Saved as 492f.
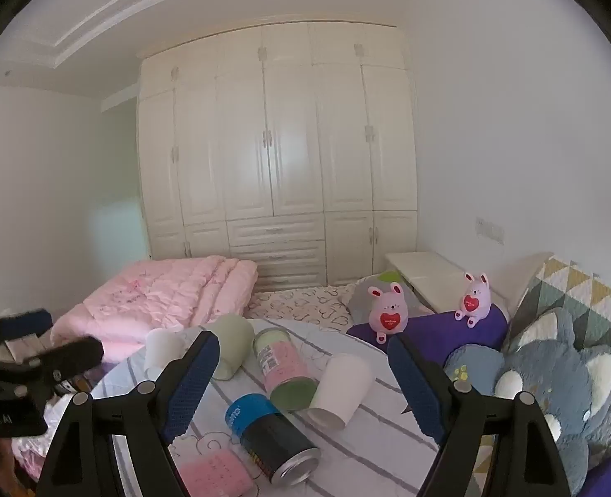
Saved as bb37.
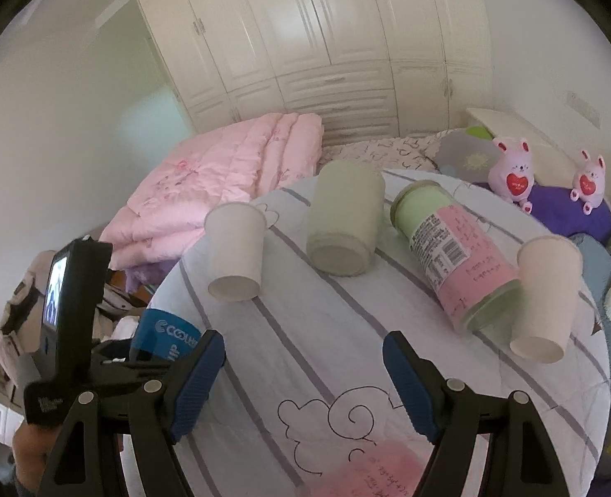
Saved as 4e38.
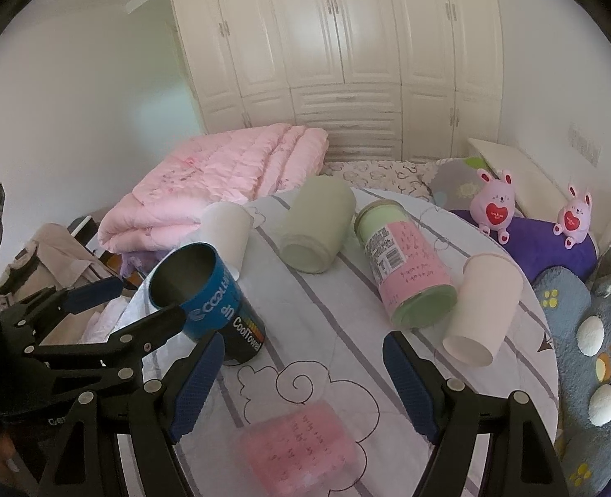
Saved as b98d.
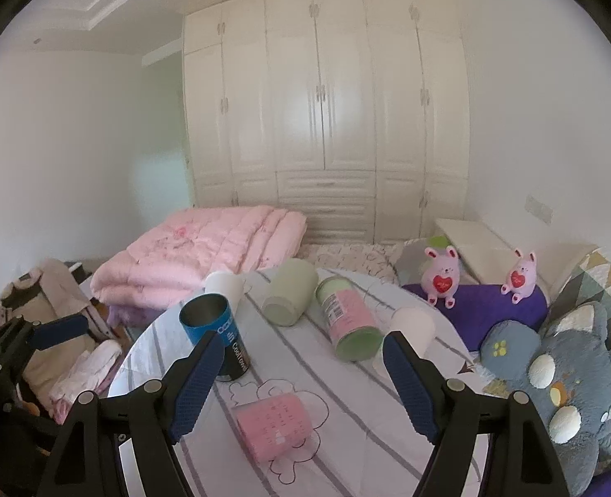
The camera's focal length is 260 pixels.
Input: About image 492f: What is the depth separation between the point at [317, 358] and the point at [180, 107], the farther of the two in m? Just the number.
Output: 1.35
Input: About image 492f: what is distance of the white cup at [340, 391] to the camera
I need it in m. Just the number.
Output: 0.27
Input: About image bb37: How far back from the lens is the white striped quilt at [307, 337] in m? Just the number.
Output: 0.21
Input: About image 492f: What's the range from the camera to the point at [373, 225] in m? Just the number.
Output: 2.05
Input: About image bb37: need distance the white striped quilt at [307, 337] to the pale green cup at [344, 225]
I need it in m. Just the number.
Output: 0.10
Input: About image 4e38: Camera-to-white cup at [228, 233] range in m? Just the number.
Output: 0.30
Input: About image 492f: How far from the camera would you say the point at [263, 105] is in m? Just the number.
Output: 1.80
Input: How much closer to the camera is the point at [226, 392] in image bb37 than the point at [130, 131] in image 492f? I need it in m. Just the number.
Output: 2.51
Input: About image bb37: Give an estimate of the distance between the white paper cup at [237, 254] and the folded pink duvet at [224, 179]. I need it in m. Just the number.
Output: 0.73
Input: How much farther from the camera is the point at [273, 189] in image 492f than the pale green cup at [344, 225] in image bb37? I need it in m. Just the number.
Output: 1.76
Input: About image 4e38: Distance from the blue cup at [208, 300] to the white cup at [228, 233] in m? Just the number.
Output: 0.14
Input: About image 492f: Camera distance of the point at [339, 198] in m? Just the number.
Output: 2.00
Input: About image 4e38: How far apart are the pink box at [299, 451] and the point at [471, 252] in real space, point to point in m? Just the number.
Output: 0.30
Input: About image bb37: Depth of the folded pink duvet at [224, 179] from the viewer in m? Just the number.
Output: 0.88
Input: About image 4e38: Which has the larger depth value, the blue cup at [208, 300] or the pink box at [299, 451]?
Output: blue cup
